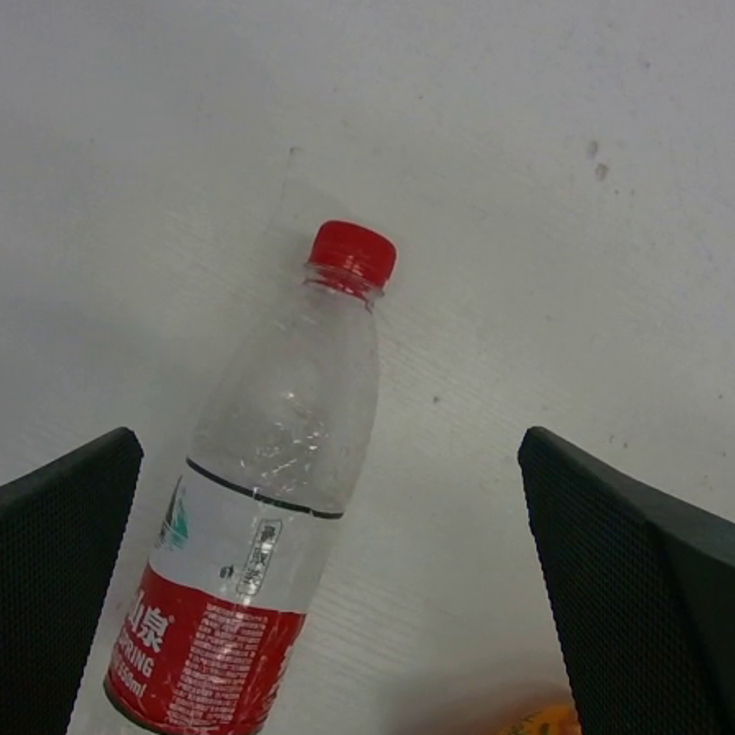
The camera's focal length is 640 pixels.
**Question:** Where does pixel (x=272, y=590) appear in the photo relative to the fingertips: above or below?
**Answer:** below

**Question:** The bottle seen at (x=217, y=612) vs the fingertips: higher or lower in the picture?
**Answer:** lower

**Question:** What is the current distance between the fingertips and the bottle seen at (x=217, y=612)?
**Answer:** 8.9cm

